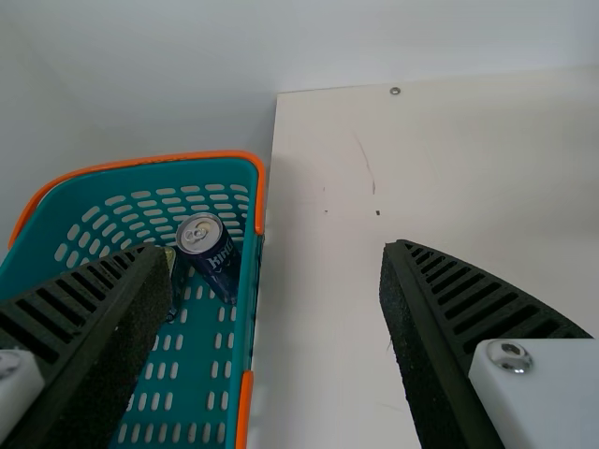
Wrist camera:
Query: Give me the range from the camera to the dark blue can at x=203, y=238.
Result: 41cm.
